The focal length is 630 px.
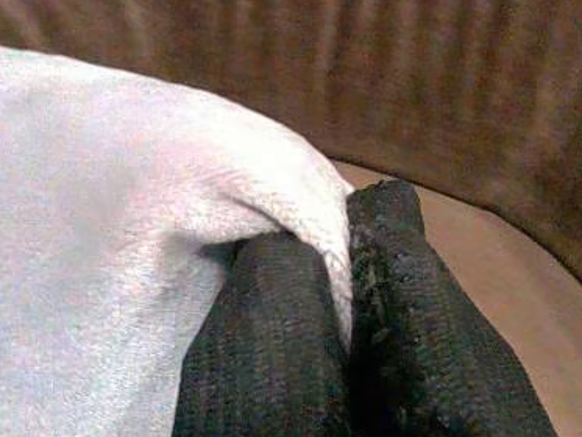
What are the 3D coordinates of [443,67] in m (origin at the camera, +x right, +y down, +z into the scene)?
(0.109, -0.109, 0.460)

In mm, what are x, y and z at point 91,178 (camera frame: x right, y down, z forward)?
(-30, -6, 93)

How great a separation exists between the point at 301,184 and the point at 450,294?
0.93 inches

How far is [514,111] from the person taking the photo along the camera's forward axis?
46.0 centimetres

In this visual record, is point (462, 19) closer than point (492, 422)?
No

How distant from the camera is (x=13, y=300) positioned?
9.6 centimetres

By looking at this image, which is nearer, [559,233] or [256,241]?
[256,241]

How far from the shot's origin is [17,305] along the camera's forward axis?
96 millimetres

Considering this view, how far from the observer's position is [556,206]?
1.593ft

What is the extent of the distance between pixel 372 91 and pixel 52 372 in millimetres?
427

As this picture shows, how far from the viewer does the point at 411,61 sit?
0.47 metres

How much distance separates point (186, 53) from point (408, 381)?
1.538 feet

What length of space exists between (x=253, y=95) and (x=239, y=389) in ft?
1.54

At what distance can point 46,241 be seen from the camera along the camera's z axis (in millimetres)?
95

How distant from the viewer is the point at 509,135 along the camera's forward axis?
1.550 ft

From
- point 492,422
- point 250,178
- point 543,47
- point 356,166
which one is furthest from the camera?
point 356,166

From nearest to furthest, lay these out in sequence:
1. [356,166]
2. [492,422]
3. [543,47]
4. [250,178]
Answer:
1. [492,422]
2. [250,178]
3. [543,47]
4. [356,166]

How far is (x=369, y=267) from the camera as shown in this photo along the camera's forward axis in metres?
0.08

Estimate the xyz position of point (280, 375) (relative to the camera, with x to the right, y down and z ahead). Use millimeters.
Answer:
(-1, 15, 62)

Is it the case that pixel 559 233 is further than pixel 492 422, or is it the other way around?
pixel 559 233

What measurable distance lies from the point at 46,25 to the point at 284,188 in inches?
17.07

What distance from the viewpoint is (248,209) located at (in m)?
0.08

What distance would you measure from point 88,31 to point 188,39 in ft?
0.25
